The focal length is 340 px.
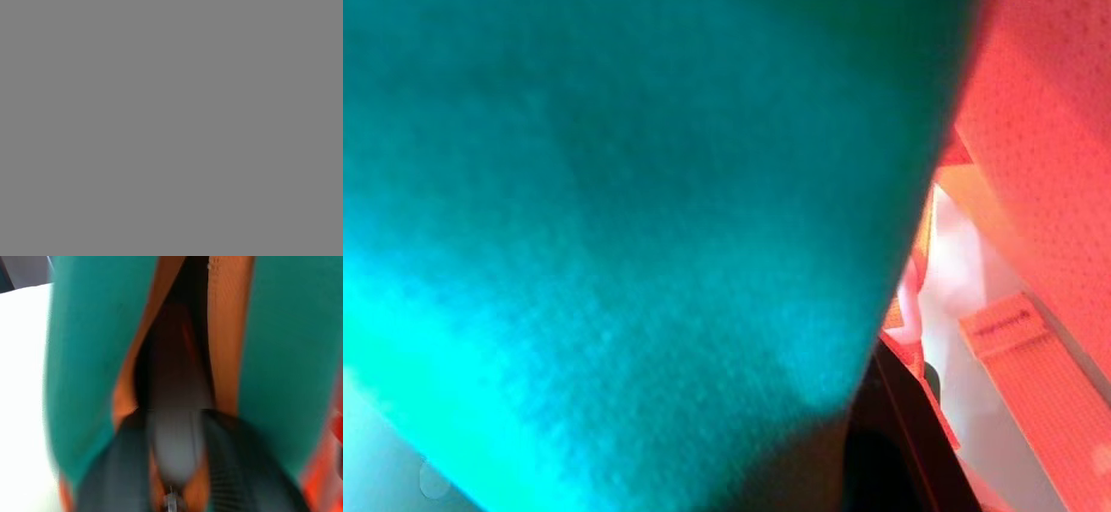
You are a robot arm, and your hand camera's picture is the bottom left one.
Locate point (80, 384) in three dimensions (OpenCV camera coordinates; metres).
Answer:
(-0.023, 0.000, 0.081)

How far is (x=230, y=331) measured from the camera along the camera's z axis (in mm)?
82

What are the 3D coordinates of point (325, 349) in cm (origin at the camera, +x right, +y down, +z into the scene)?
(3.4, -0.8, 7.6)

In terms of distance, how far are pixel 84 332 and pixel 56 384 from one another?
0.017m

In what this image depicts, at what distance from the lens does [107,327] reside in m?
0.076

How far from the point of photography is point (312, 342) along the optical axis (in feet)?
0.248

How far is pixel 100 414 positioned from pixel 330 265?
61mm

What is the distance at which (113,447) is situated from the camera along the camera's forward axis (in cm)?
7.2

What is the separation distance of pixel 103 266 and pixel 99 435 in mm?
43

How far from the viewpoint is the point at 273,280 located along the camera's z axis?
0.071 m

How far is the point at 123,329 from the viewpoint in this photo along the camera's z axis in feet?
0.255

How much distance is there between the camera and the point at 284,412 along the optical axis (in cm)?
8.7

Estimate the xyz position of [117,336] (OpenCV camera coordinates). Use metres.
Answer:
(-0.013, -0.011, 0.078)

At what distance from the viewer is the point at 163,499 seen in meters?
0.096

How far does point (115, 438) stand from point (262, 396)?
0.039 m

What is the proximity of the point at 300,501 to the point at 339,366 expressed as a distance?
0.032 m

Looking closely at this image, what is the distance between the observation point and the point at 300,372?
0.080m
